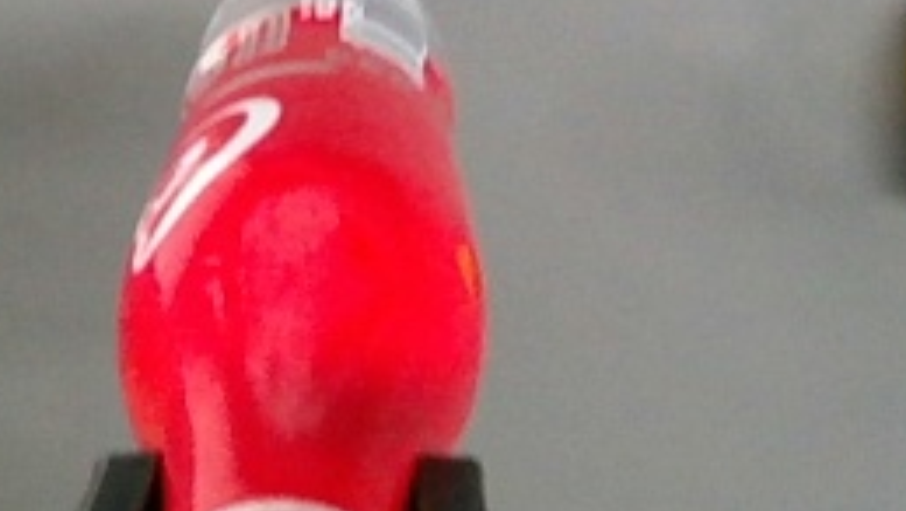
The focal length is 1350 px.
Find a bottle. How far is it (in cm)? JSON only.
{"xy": [306, 313], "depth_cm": 15.2}
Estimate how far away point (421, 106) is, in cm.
20.7
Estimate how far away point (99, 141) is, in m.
0.50
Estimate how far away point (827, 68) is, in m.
0.50
